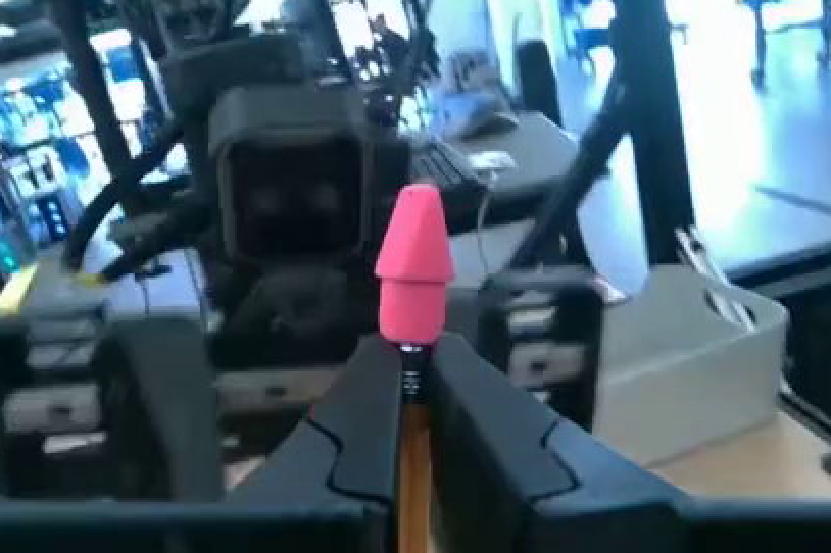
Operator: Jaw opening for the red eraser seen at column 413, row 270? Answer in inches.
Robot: 0.5 inches wide.
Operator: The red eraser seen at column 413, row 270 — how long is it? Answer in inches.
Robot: Around 1.0 inches long.
